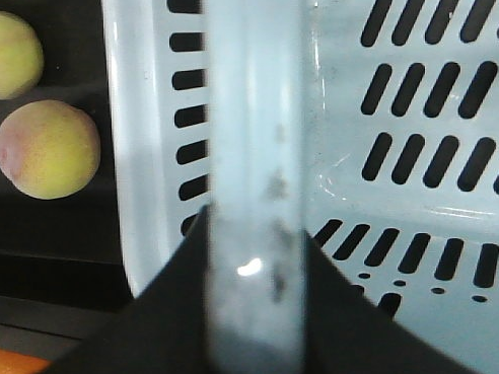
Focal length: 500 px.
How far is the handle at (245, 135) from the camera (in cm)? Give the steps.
Actual size: about 1.3 cm
Endpoints: (210, 136), (302, 134)
Size in the image = sqrt((302 - 210)^2 + (136 - 134)^2) = 92 px
Distance = focal length * actual size / size in the image = 500 * 1.3 / 92 = 7.1 cm
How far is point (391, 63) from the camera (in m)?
0.292
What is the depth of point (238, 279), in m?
0.075
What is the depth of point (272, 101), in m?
0.072
